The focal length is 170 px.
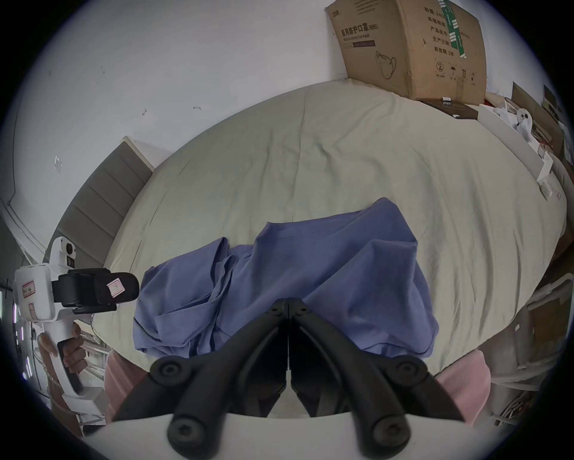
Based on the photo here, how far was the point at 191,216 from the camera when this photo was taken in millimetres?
334

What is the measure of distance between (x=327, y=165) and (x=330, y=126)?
6.33 inches

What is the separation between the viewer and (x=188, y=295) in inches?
8.47

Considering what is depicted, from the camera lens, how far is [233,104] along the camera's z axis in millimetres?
805

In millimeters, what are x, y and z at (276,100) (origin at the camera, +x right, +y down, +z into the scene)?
(-50, -647, 688)

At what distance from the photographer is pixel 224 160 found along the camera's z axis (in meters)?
0.432

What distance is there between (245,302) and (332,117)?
45.9 cm

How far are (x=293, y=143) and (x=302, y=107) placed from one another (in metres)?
0.274

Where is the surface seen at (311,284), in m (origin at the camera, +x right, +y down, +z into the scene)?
(0.023, 0.052, 0.155)

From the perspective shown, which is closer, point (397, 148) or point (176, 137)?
point (397, 148)

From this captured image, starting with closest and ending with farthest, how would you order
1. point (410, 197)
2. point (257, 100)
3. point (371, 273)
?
point (371, 273)
point (410, 197)
point (257, 100)

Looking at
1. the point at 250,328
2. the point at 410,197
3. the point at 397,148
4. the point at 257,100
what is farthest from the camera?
the point at 257,100

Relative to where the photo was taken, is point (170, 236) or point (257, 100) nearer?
point (170, 236)

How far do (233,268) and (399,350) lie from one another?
206 mm

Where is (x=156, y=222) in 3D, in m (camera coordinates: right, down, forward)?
(-0.381, -0.022, 0.401)

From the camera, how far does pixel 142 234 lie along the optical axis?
1.350 feet

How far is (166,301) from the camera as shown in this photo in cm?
22.5

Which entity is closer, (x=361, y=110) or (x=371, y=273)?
(x=371, y=273)

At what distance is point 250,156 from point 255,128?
202mm

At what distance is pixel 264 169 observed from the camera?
324 millimetres

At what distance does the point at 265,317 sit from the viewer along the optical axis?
0.268 ft

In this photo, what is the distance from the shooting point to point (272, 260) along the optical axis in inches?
7.75

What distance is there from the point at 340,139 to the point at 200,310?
38.2 centimetres
